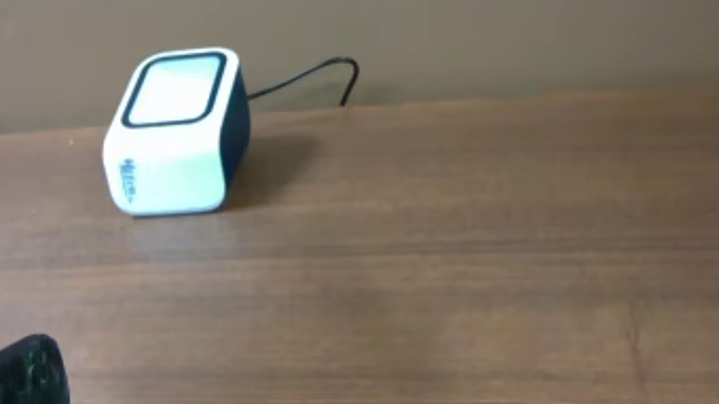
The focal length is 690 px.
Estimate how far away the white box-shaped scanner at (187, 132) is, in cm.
49.8
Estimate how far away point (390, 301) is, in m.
0.392
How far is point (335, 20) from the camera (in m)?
0.632
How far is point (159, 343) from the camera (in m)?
0.382
